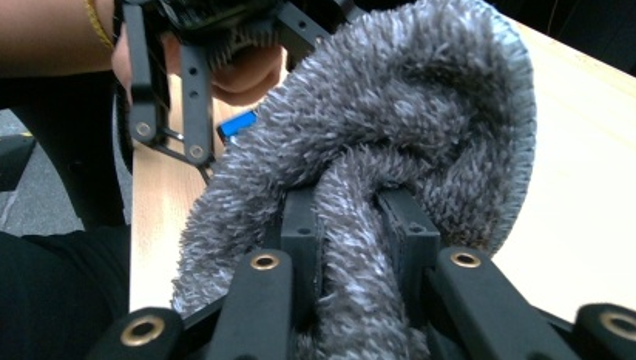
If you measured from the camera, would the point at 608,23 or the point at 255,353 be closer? the point at 255,353
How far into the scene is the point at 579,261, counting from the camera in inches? around 9.1 inches
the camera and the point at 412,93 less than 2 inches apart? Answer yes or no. no
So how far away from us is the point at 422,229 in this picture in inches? around 2.9 inches
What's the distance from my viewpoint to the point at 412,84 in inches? around 3.3 inches
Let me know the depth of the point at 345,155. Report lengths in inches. around 3.5 inches
